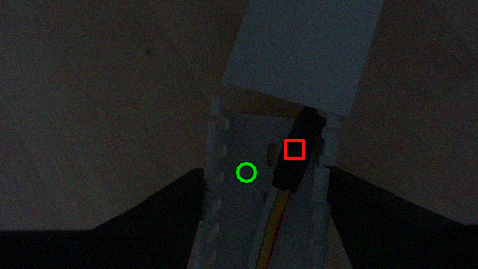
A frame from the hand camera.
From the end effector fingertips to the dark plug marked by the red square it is 1.9 cm.
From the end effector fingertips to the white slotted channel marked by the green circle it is 2.2 cm.
